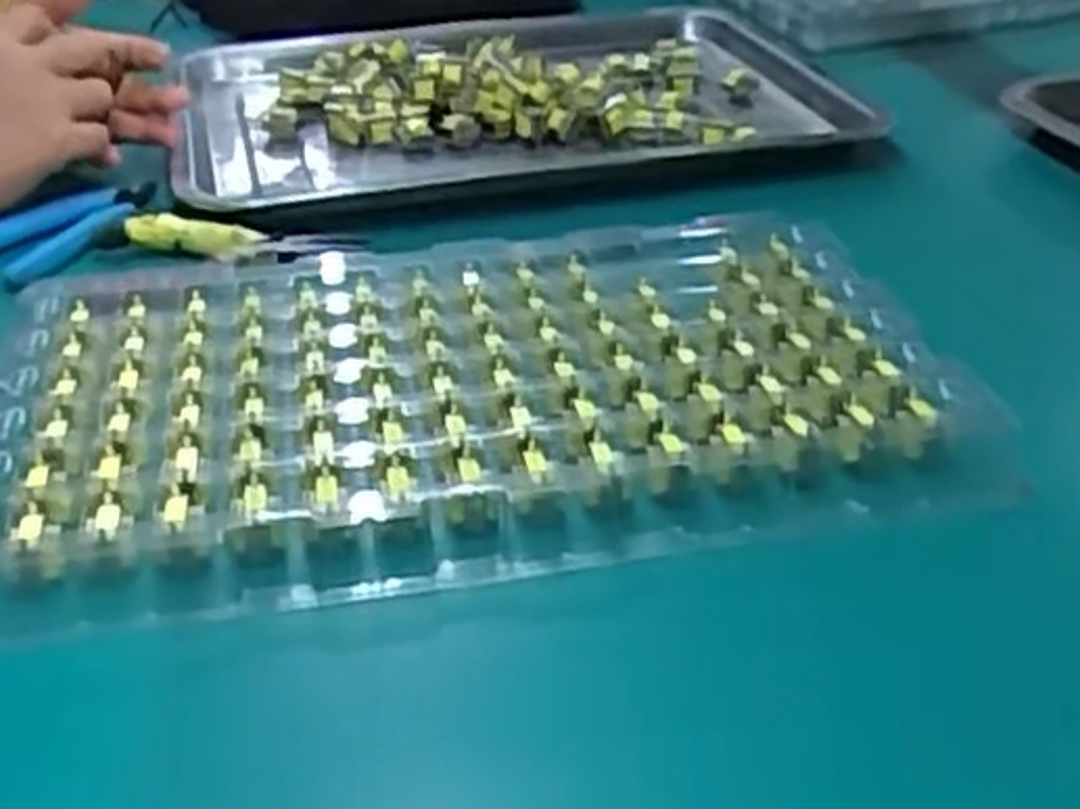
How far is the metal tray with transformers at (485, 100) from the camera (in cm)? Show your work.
Opposite edges: (169, 186), (877, 114)
Real span: about 42.9 cm
Apparent span = sqrt((877 - 169)^2 + (186 - 114)^2) = 712 px
Focal length: about 1310 px
Depth = focal length * real span / apparent span = 1310 * 42.9 / 712 = 78.9 cm
